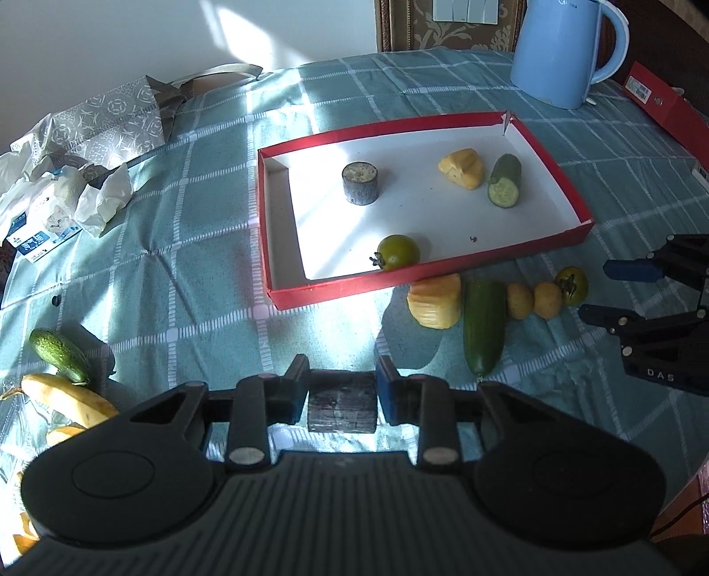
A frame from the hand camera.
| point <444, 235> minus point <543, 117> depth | -4.3 in |
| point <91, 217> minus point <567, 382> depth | 3.6 in |
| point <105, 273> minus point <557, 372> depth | 3.5 in |
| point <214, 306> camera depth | 10.9 in |
